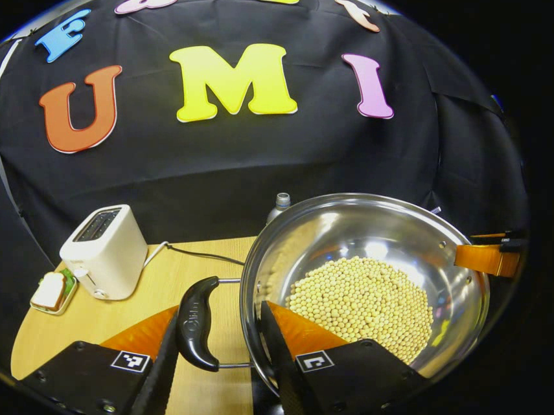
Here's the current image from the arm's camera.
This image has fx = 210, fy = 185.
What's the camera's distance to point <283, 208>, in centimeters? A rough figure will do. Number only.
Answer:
37
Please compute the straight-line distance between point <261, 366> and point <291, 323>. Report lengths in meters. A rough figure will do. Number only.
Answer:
0.03
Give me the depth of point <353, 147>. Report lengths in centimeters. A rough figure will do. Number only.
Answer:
65
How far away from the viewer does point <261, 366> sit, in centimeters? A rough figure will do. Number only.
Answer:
7
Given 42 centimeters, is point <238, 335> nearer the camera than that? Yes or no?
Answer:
yes
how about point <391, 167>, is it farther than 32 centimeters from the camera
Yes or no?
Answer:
yes
